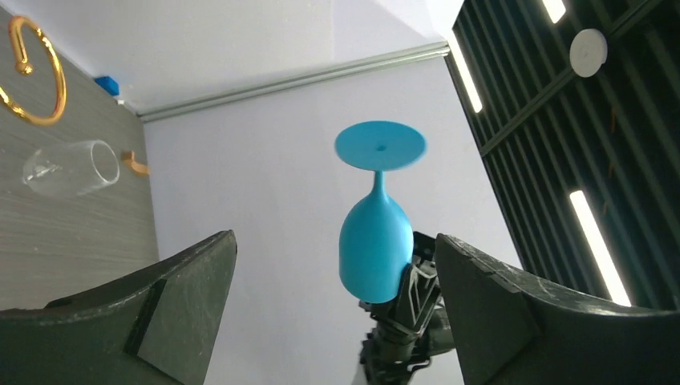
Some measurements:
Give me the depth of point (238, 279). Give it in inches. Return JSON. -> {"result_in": 35.7}
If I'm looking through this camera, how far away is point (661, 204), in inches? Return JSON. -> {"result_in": 62.9}
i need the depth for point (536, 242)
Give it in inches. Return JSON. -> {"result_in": 103.4}
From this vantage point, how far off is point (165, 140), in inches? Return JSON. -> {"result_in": 39.6}
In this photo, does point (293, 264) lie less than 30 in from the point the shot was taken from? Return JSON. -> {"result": false}
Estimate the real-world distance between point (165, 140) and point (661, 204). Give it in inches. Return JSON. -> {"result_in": 82.7}
